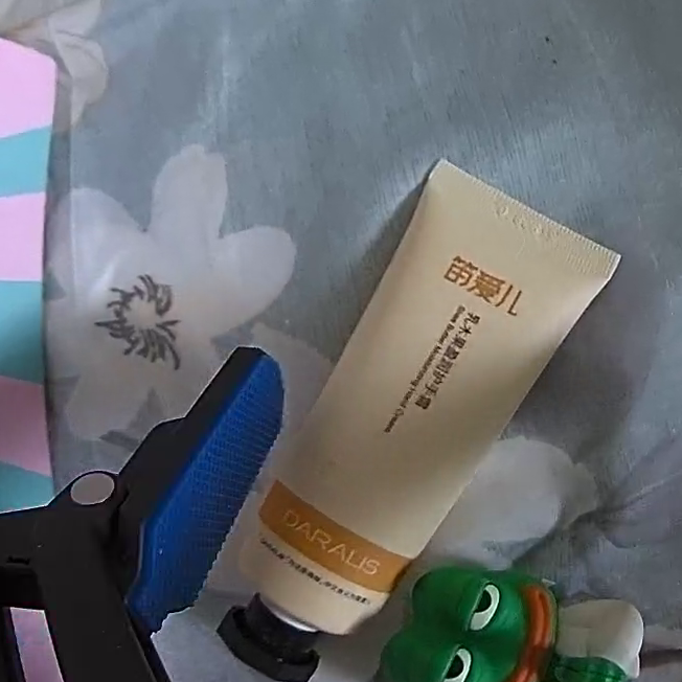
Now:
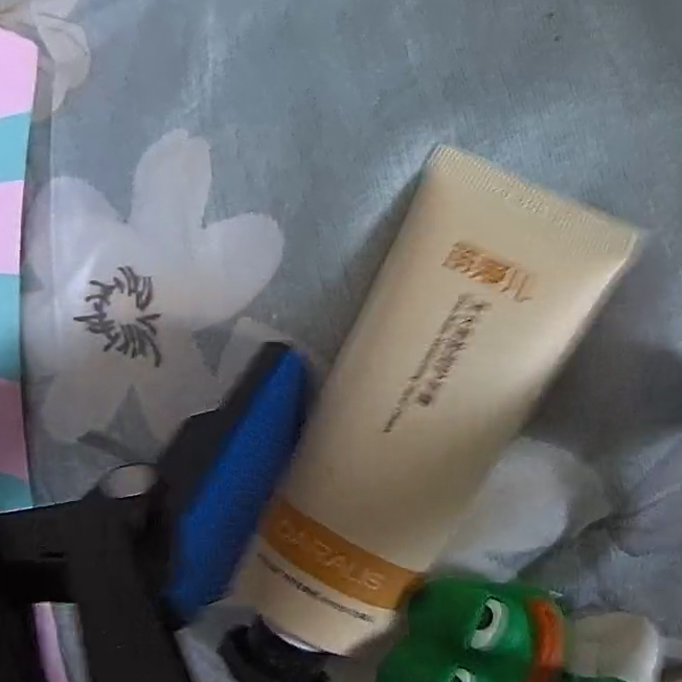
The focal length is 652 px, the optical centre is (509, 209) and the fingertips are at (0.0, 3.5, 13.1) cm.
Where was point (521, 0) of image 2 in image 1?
[519, 24]
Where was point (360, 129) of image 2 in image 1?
[370, 144]
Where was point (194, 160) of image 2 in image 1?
[211, 174]
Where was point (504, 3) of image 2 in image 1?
[504, 27]
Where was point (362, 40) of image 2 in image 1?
[370, 60]
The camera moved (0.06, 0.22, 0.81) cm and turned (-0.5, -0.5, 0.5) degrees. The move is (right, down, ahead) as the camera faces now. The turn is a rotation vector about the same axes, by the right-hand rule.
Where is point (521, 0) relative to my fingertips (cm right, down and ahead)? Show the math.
Match in image 1: (519, 24)
Lens distortion: too large to triangulate
Estimated depth ~ 14.9 cm
Right of the camera = (x - centre x) * depth / focal length = (521 - 509) * 14.9 / 652 = 0.3 cm
Down from the camera = (y - centre y) * depth / focal length = (0 - 209) * 14.9 / 652 = -4.8 cm
From the fingertips = (right, down, depth) - fingertips = (0.3, -4.8, 14.9) - (0.0, 3.5, 13.1) = (0.3, -8.3, 1.8) cm
Is that point where the fingertips would close? no
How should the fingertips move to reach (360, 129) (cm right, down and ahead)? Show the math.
Match in image 1: (370, 144)
Lens distortion: too large to triangulate
Estimated depth ~ 13.7 cm
Right of the camera = (x - centre x) * depth / focal length = (360 - 509) * 13.7 / 652 = -3.1 cm
Down from the camera = (y - centre y) * depth / focal length = (129 - 209) * 13.7 / 652 = -1.7 cm
From the fingertips = (right, down, depth) - fingertips = (-3.1, -1.7, 13.7) - (0.0, 3.5, 13.1) = (-3.1, -5.2, 0.6) cm
Is that point where the fingertips would close? no
